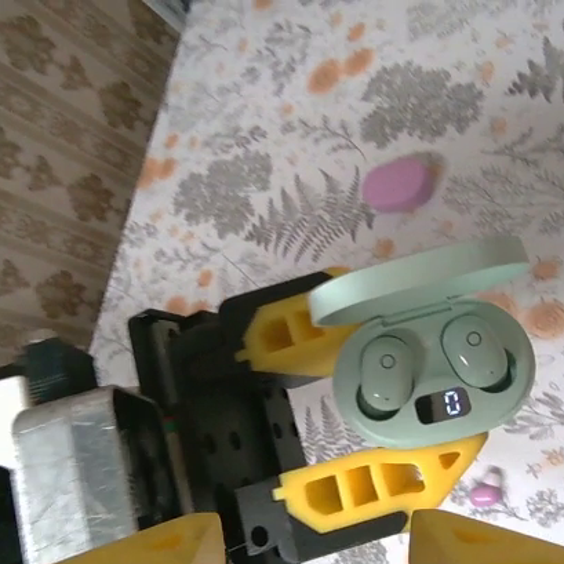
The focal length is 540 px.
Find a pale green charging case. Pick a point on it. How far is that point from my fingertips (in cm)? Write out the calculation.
Where the fingertips would meet: at (317, 535), depth: about 9.3 cm
Pale green charging case: at (408, 297), depth: about 14.1 cm
Forward = object depth - fingertip depth = 14.1 - 9.3 = 4.8 cm
Right of the fingertips: about 2.5 cm
Down from the fingertips: about -4.4 cm
Straight-line distance = sqrt(forward^2 + right^2 + down^2) = sqrt(4.8^2 + 2.5^2 + (-4.4)^2) = 7.0 cm
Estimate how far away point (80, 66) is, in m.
0.714
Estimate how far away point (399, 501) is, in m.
0.155
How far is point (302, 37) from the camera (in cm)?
60.4
